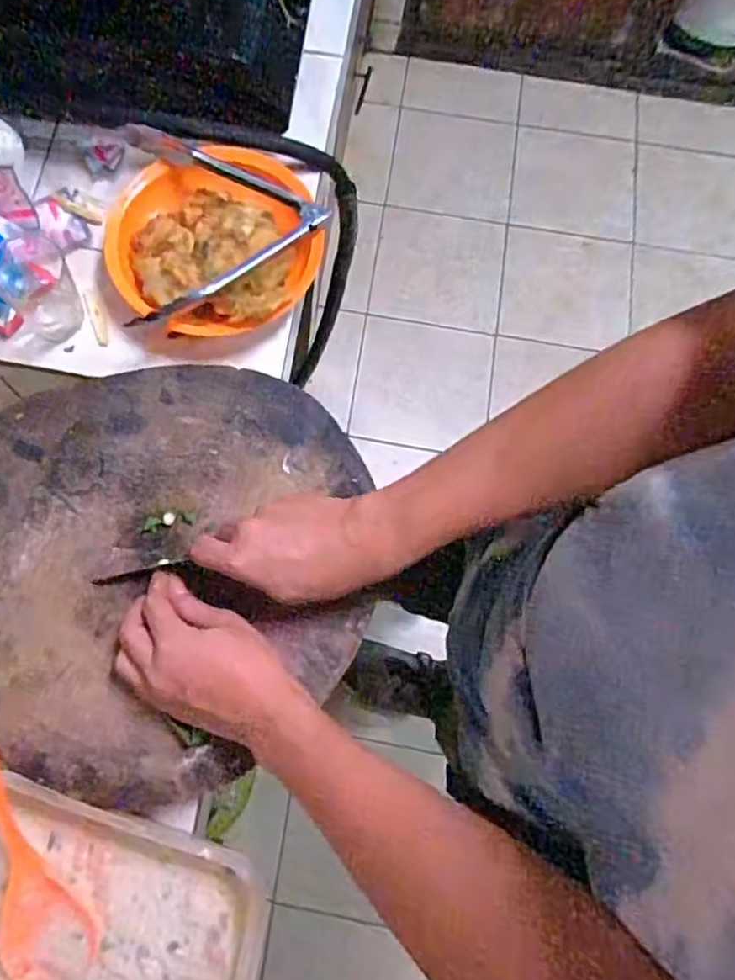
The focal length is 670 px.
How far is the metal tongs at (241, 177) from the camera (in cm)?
62.1
